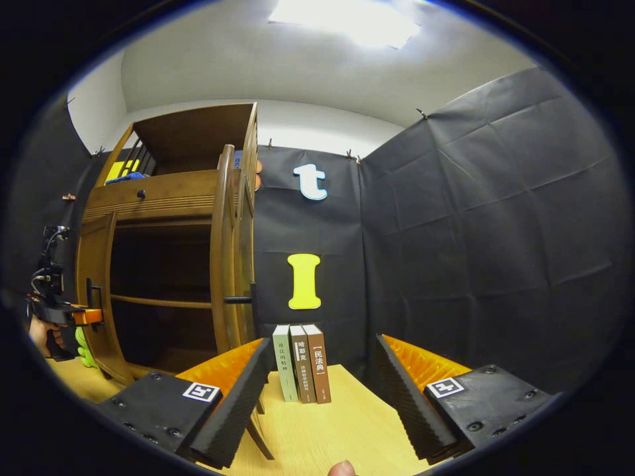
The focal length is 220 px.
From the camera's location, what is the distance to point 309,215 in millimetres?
1205

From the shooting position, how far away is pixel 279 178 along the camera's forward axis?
124.4 centimetres

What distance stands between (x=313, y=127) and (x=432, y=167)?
1.541 m

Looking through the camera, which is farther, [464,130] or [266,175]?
[266,175]

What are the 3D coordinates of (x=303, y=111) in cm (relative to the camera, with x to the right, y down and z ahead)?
(-15.0, -157.5, 193.8)

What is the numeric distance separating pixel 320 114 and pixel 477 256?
7.205 feet

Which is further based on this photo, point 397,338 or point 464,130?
point 397,338

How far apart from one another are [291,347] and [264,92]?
2.730 m

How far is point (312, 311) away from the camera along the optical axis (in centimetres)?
105.5

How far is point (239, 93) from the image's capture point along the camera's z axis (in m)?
1.838

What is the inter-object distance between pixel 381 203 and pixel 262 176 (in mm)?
733

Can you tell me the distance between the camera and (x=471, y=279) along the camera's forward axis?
1.912 ft

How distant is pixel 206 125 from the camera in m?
0.723

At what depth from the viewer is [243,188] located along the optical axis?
0.554 m

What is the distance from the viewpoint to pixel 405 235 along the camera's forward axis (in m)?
0.937

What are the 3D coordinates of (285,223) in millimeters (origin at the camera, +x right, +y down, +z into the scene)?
(-177, -93, 1156)

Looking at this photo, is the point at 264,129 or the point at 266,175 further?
the point at 264,129

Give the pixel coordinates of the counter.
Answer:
(330, 430)
